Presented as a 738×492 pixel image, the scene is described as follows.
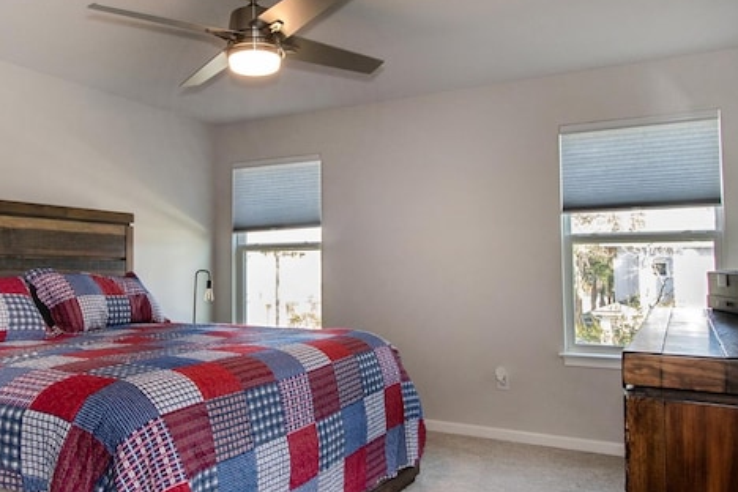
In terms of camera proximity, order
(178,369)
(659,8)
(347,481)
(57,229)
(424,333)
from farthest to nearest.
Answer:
(424,333) > (57,229) > (659,8) > (347,481) > (178,369)

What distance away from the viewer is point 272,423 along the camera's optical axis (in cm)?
210

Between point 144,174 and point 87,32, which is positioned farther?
point 144,174

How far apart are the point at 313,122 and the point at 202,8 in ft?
6.48

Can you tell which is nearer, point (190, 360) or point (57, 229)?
point (190, 360)

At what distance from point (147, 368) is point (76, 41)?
208cm

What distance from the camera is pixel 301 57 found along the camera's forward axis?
259 centimetres

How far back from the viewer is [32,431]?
170 cm

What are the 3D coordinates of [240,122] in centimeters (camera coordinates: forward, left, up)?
(497, 107, 102)

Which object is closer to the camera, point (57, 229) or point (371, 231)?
point (57, 229)

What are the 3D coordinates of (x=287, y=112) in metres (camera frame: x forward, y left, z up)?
(4.73, 0.64, 1.04)

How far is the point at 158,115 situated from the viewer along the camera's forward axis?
177 inches

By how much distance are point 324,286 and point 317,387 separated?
2.28m

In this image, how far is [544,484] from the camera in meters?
3.21

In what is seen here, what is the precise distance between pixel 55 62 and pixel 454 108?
2549 mm

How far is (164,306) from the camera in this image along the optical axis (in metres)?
4.51

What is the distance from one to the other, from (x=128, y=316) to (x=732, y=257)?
11.1 ft

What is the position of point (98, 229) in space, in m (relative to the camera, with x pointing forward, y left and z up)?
(3.87, 1.77, 0.11)

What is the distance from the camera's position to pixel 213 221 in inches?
200

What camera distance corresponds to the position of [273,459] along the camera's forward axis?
81.7 inches

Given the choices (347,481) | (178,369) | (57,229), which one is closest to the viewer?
(178,369)

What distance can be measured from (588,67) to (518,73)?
0.41 meters

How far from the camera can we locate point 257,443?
201 centimetres
